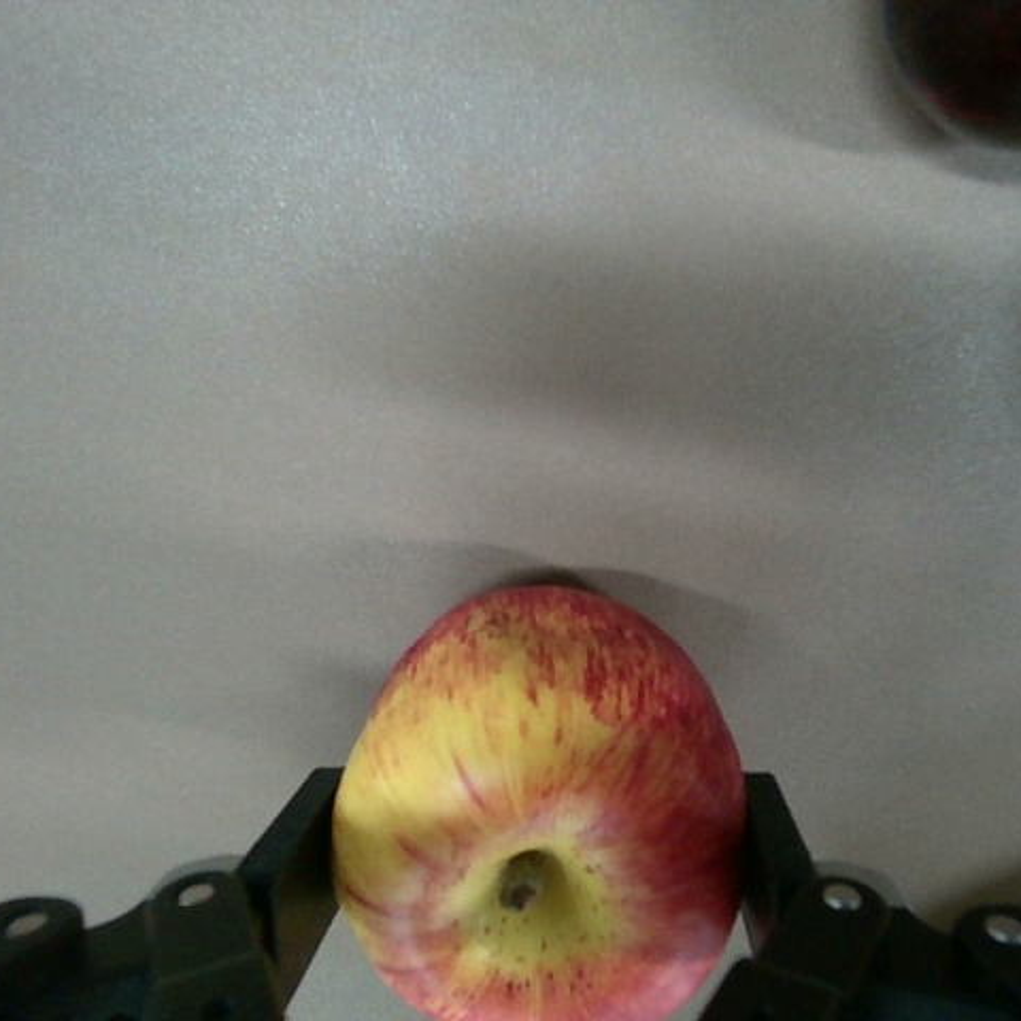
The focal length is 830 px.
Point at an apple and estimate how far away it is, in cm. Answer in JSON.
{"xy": [541, 809], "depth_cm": 12.4}
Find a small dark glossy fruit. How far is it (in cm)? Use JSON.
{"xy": [1015, 73], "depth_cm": 11.7}
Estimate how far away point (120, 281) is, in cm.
16.2
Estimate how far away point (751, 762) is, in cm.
19.2
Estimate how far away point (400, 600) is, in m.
0.182
